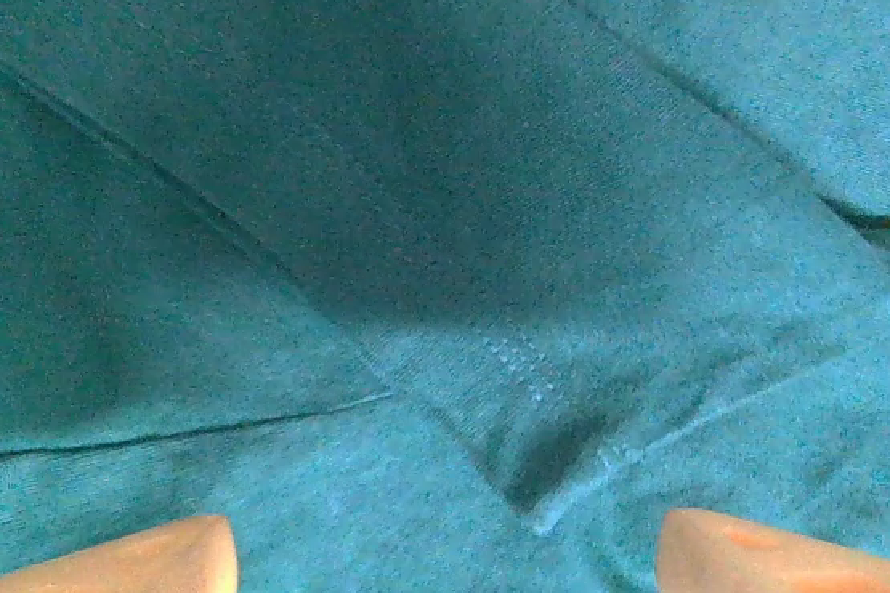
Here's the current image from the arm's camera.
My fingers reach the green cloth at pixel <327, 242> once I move 2.2 centimeters left, 3.3 centimeters up and 4.0 centimeters forward.
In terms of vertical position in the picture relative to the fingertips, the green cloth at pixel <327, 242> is further up.
